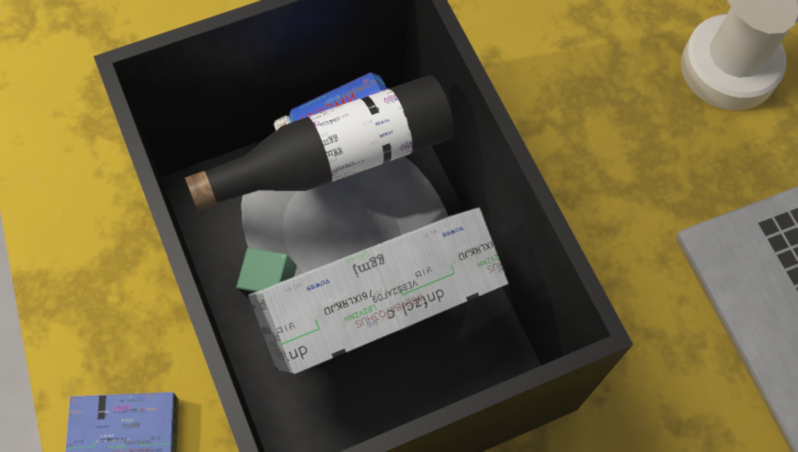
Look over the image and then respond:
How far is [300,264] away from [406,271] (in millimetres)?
164

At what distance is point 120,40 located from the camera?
43.57 inches

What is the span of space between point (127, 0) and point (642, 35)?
0.58 metres

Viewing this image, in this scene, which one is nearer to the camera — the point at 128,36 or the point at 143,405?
the point at 143,405

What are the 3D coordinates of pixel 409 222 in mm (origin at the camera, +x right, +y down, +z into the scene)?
(11, -3, 1015)

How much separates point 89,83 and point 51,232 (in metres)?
0.18

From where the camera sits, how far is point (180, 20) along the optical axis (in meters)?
1.12

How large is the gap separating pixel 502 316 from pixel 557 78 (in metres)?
0.29

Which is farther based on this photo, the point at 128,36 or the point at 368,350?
the point at 128,36

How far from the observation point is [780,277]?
39.57 inches

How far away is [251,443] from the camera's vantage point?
2.355 feet

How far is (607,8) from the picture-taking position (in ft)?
3.75

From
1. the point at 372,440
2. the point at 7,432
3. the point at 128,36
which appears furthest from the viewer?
the point at 7,432

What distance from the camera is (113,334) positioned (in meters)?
0.97

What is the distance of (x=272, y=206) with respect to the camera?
951mm

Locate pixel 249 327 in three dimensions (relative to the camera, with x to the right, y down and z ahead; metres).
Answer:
(-0.146, 0.099, 0.978)

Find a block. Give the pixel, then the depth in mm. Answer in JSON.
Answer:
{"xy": [263, 270], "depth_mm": 859}

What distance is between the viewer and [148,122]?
0.94m
